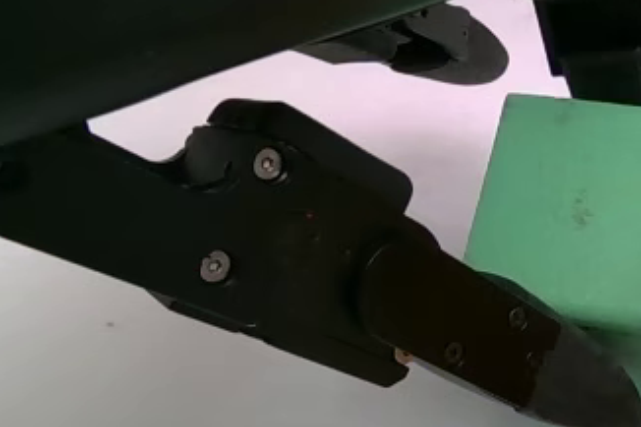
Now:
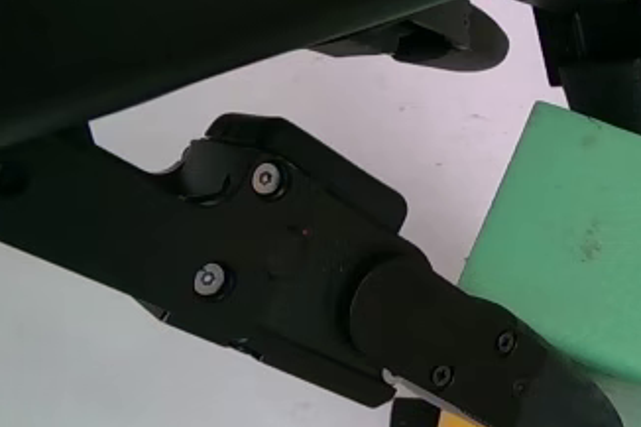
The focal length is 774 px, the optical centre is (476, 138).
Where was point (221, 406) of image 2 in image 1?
out of view
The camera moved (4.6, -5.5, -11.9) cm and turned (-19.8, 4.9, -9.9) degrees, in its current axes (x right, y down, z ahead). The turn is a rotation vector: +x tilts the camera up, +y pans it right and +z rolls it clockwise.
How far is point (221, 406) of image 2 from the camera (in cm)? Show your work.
In image 1: out of view, so can't triangulate
Depth ≈ 28.6 cm
